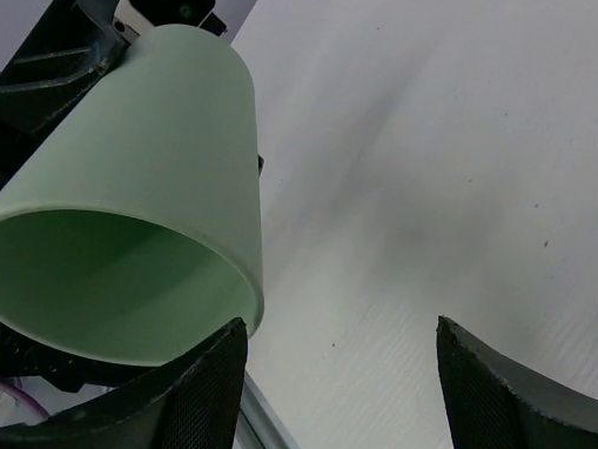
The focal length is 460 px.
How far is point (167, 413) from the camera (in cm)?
8.4
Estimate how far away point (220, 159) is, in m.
0.150
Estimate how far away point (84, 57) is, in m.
0.191
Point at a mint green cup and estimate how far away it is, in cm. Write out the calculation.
Pixel: (118, 253)
Edge pixels: (112, 72), (119, 362)
Apparent span = √((119 − 112)² + (362 − 72)²) = 290 px
Real span ≈ 10.5 cm
Depth = focal length × real span ÷ apparent span = 460 × 10.5 ÷ 290 = 16.7 cm
